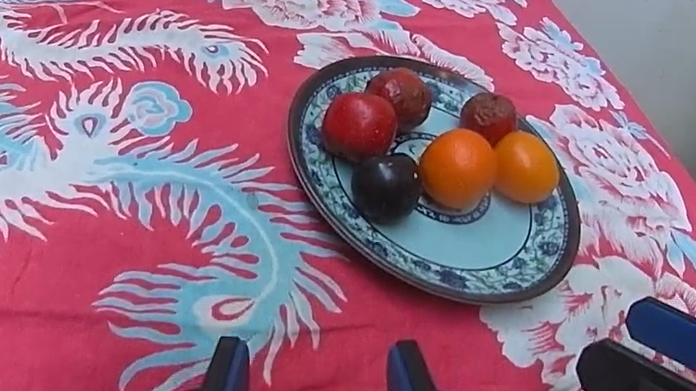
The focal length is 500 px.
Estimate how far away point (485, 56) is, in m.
0.327
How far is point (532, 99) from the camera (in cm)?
31.0
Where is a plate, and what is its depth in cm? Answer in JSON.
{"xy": [503, 251], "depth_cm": 20.8}
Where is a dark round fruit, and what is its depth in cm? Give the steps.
Pixel: (386, 185)
Endpoints: (352, 196), (420, 182)
Size in pixels = sqrt((420 - 352)^2 + (196 - 182)^2) = 69 px
Actual size: about 2.7 cm
Depth = focal length * actual size / size in pixels = 500 * 2.7 / 69 = 19.6 cm
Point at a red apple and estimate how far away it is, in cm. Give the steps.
Pixel: (359, 123)
Endpoints: (323, 119), (395, 134)
Size in pixels = sqrt((395 - 323)^2 + (134 - 119)^2) = 74 px
Actual size: about 3.0 cm
Depth = focal length * actual size / size in pixels = 500 * 3.0 / 74 = 20.3 cm
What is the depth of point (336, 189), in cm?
20.2
